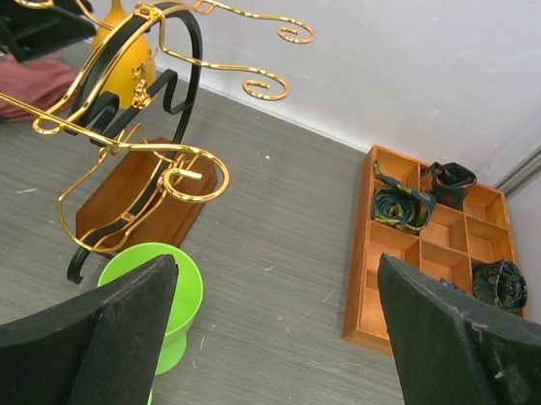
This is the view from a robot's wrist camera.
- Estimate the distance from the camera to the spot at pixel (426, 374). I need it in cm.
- roughly 9.8 centimetres
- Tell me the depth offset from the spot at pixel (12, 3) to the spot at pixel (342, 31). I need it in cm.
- roughly 22.3 centimetres
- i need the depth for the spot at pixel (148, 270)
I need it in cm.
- roughly 12.3 centimetres
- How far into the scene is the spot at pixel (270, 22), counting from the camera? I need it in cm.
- roughly 62.5 centimetres
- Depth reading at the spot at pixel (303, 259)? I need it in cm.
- roughly 55.6 centimetres
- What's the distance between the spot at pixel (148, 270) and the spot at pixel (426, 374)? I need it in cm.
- roughly 8.8 centimetres
